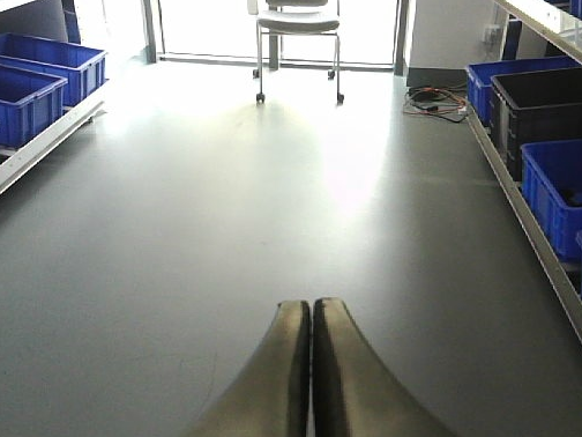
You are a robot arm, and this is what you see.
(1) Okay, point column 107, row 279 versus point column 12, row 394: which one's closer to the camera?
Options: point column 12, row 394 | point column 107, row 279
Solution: point column 12, row 394
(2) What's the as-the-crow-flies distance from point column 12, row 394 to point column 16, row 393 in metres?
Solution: 0.01 m
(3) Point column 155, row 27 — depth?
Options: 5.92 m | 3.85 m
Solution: 3.85 m
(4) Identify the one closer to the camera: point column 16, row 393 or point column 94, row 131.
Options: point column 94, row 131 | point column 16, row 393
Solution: point column 16, row 393
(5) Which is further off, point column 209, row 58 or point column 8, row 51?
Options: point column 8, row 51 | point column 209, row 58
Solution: point column 209, row 58
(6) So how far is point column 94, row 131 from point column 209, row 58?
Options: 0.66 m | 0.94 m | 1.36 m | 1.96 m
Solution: 1.36 m
